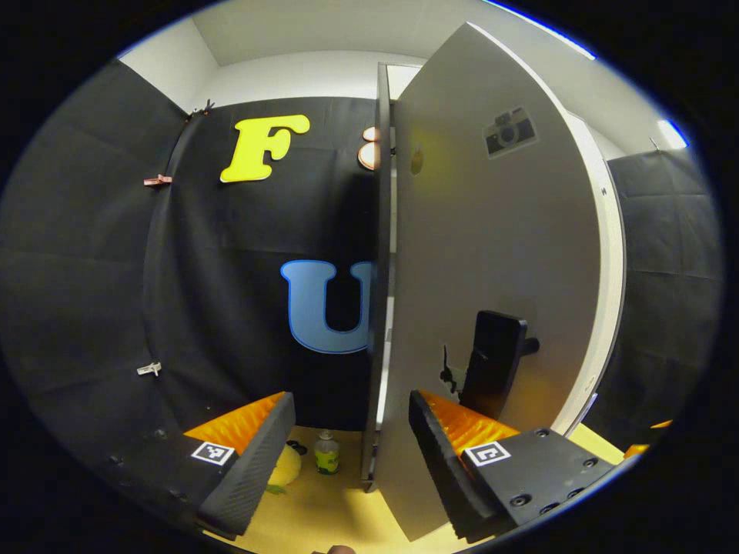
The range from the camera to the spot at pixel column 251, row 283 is 25.0 inches.
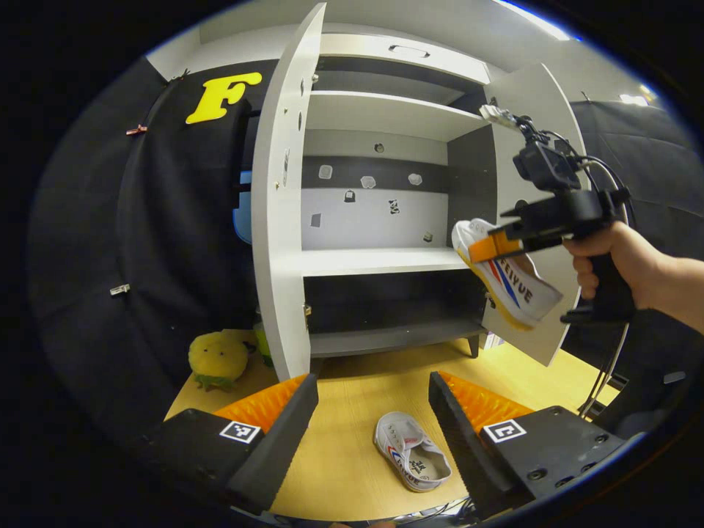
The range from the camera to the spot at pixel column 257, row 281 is 7.3 inches.
